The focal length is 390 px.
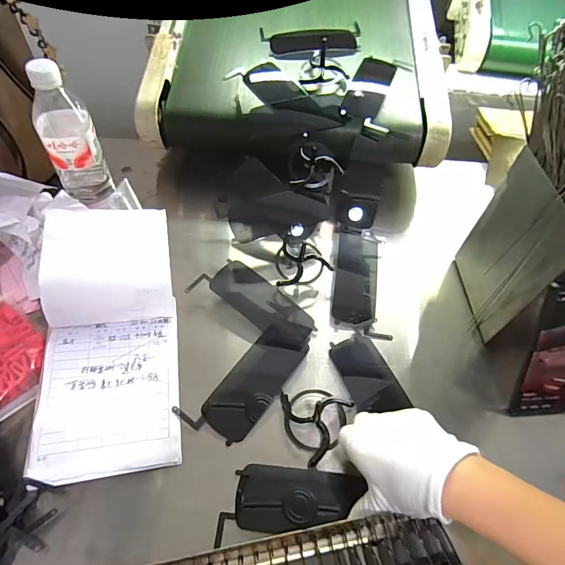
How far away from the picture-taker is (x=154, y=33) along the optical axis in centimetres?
67.5

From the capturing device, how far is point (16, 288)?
51.8 cm

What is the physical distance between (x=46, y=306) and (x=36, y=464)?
0.553 feet

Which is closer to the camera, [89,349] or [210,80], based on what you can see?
[89,349]

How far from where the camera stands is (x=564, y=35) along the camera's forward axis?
13.69 inches

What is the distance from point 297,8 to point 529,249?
621 mm

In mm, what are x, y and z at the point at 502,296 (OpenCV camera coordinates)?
(267, 17, 469)

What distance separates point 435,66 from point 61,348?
718 mm

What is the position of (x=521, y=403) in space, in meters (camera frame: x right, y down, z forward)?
(0.278, 0.141, 0.448)

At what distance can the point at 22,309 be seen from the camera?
0.500 meters

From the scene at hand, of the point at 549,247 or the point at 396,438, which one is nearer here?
the point at 396,438

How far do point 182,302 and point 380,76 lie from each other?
493mm

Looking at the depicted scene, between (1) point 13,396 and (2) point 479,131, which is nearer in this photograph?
(1) point 13,396

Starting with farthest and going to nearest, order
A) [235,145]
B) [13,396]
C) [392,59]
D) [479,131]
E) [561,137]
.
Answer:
1. [479,131]
2. [392,59]
3. [235,145]
4. [13,396]
5. [561,137]

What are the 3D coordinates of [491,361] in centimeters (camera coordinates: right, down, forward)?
(26.7, 10.1, 49.3)

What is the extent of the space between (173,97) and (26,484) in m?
0.548

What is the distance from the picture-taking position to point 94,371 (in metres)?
0.450

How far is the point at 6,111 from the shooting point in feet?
1.729

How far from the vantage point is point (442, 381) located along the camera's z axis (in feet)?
1.574

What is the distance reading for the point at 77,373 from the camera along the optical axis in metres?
0.445

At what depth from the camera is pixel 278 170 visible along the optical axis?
0.585m

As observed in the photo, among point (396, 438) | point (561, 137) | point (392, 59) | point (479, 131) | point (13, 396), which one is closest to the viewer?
point (396, 438)

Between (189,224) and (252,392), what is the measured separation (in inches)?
11.37
